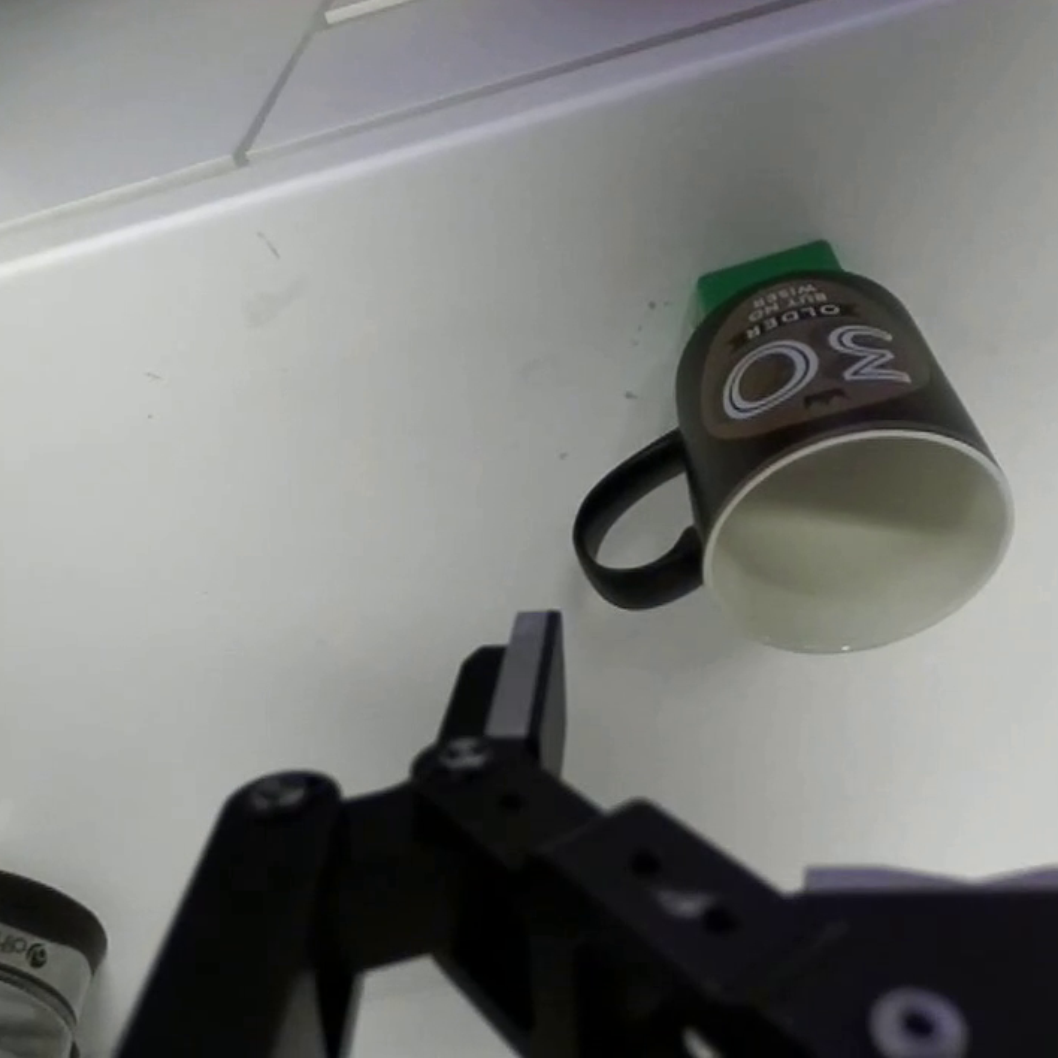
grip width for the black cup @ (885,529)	11 cm.
